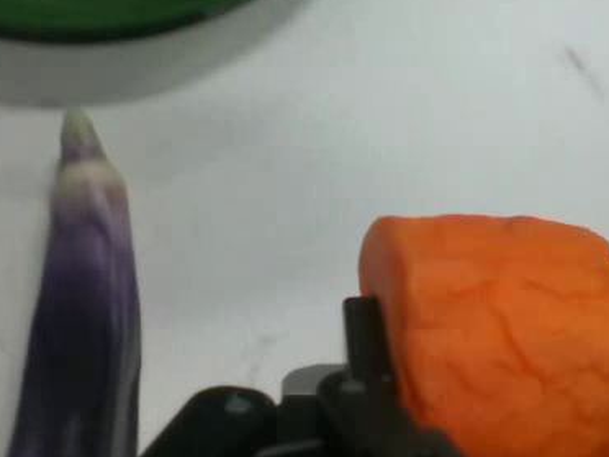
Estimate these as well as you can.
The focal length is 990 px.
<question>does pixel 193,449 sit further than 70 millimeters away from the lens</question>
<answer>Yes.</answer>
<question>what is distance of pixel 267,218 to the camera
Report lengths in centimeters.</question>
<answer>32.9 centimeters.</answer>
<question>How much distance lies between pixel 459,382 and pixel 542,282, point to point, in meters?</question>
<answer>0.024 meters.</answer>
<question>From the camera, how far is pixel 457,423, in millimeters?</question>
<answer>140 millimeters.</answer>
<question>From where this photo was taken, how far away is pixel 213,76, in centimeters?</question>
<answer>33.7 centimeters.</answer>
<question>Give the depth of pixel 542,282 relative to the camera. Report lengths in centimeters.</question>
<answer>15.6 centimeters.</answer>
